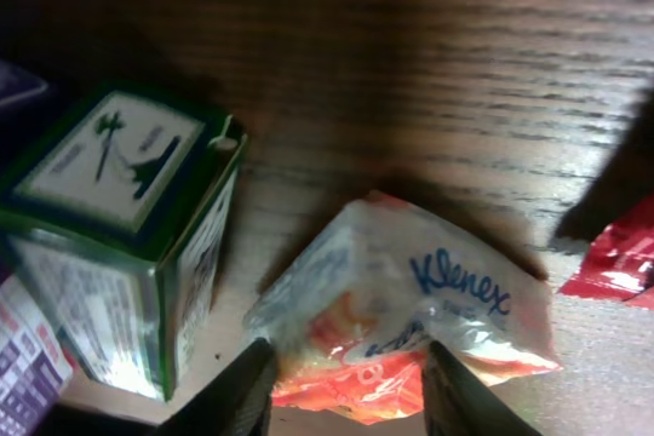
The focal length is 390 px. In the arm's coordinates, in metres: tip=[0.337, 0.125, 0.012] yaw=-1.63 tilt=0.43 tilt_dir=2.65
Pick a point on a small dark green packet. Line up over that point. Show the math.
Small dark green packet: pixel (103, 211)
Spot straight below the gripper: (345, 360)
Gap right in the image ≈ -0.036 m
Gap up in the image ≈ 0.051 m
Image right, in the arm's axes = (cos(yaw), sin(yaw)) = (cos(-1.63), sin(-1.63)) = (-0.059, -0.998)
Image up, in the arm's axes = (-sin(yaw), cos(yaw)) = (0.998, -0.059)
Move = gap right × image right + gap up × image up = -0.036 × (-0.059, -0.998) + 0.051 × (0.998, -0.059) = (0.053, 0.033) m
New position = tip + move = (0.337, 0.125) + (0.053, 0.033) = (0.390, 0.158) m
Distance to move = √(0.053² + 0.033²) = 0.062 m
Lined up before moving (within 0.02 m)? 0.062 ≥ 0.02, so no
